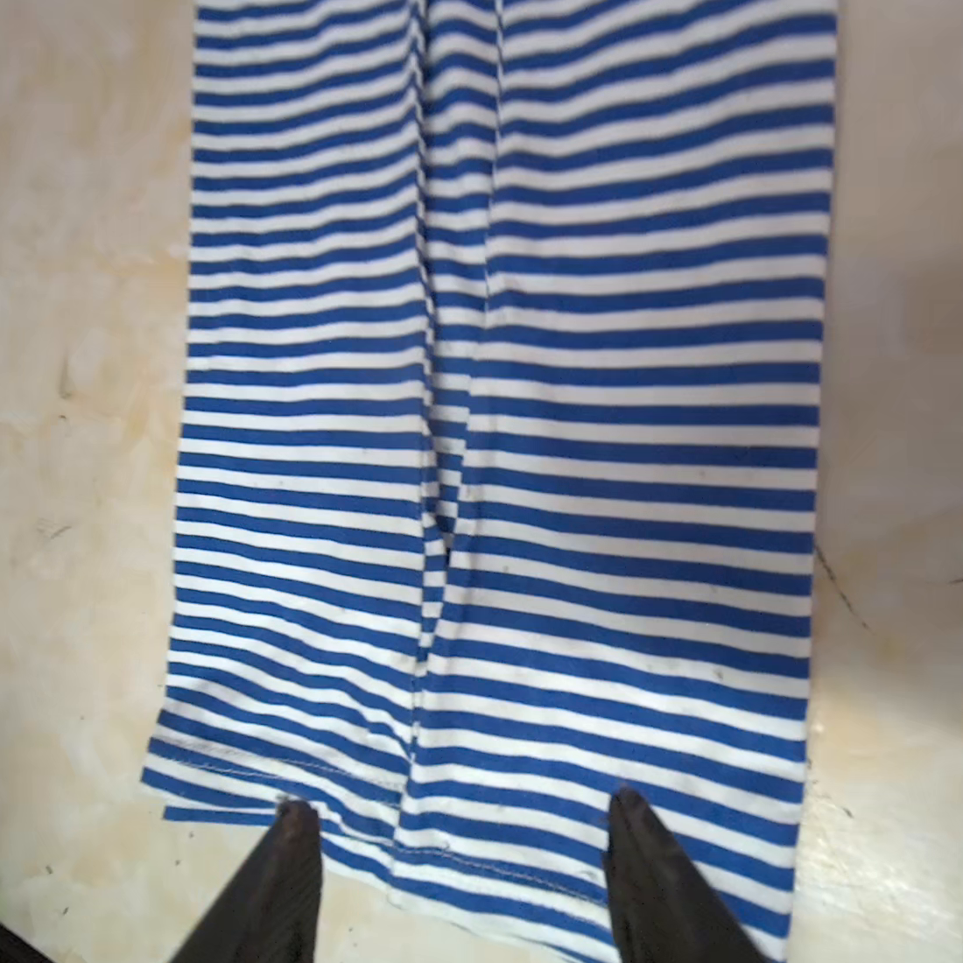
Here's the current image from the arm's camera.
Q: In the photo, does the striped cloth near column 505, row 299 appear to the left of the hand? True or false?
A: false
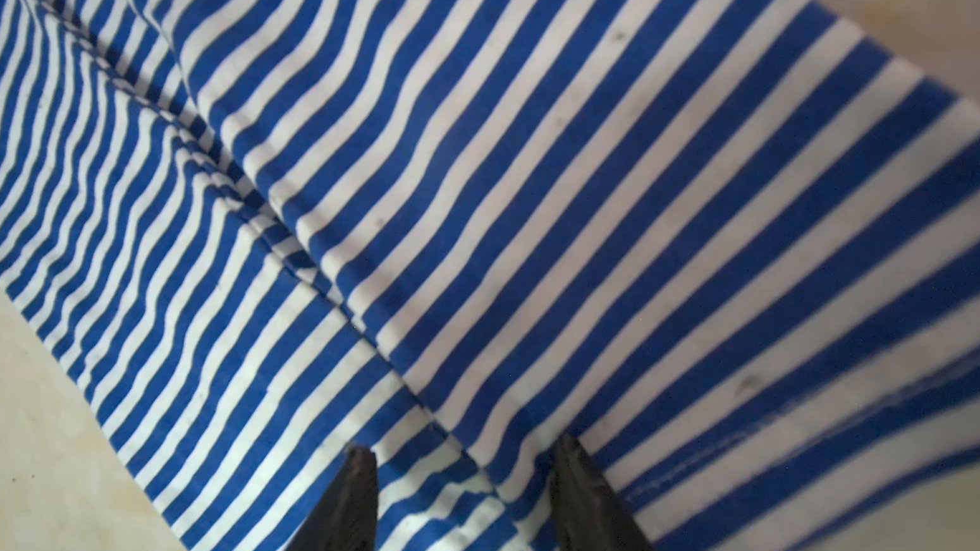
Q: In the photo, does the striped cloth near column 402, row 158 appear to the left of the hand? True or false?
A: true
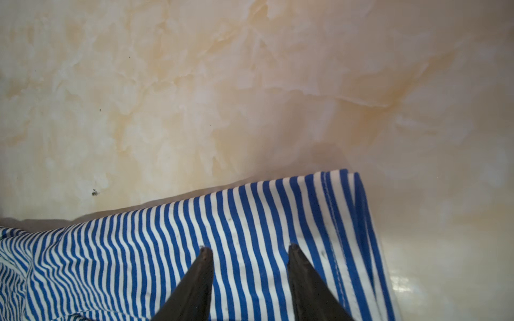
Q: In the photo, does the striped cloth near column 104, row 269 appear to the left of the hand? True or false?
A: true
